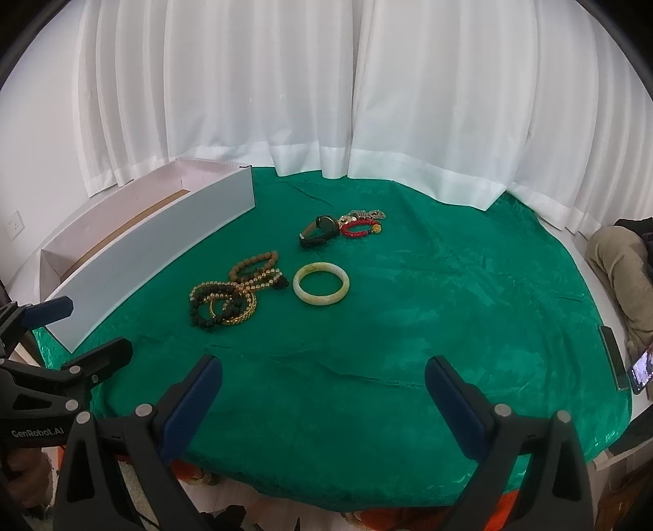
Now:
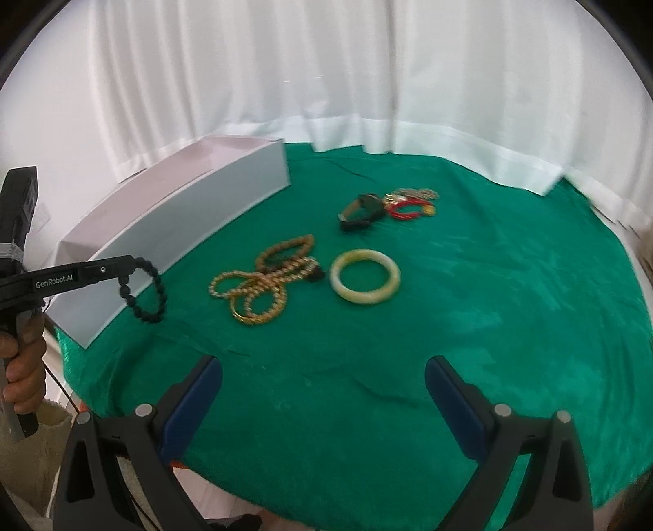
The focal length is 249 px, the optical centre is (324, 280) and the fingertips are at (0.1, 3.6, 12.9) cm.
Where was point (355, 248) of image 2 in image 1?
[313, 262]
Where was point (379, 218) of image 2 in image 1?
[333, 236]
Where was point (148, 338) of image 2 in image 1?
[137, 340]
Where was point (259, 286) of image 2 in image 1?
[233, 293]
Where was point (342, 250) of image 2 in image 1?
[302, 263]
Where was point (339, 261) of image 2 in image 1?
[300, 272]
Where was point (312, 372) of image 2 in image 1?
[282, 358]
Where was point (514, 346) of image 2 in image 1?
[450, 335]
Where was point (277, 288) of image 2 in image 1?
[249, 294]
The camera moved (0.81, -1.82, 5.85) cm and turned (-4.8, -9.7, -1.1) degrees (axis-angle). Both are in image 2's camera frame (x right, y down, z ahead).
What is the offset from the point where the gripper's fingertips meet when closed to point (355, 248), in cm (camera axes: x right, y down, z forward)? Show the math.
Same point in image 1: (313, 262)
Lens distortion: small
Corrected for the turn = (313, 262) rotated by (4.8, 9.7, 1.1) degrees = (356, 241)
Disparity in y = 241 − 248 = -7 px, too small to triangulate
Depth by eye ≈ 31.4 cm
Right of the camera = (x − centre x) × depth ÷ focal length = (355 − 324) × 31.4 ÷ 249 = 3.9 cm
Down from the camera = (y − centre y) × depth ÷ focal length = (248 − 280) × 31.4 ÷ 249 = -4.0 cm
From the fingertips = (right, down, depth) − fingertips = (3.9, -4.0, 31.4) − (0.1, 3.6, 12.9) = (3.8, -7.6, 18.5) cm
Between the fingers? no
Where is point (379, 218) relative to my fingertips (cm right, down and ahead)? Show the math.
Same point in image 1: (333, 236)
Lens distortion: small
Corrected for the turn = (333, 236) rotated by (4.8, 9.7, 1.1) degrees = (378, 213)
Disparity in y = 213 − 218 = -5 px, too small to triangulate
Depth by eye ≈ 34.1 cm
Right of the camera ≈ 7.8 cm
Down from the camera ≈ -8.9 cm
From the fingertips = (right, down, depth) − fingertips = (7.8, -8.9, 34.1) − (0.1, 3.6, 12.9) = (7.7, -12.5, 21.2) cm
Between the fingers? no
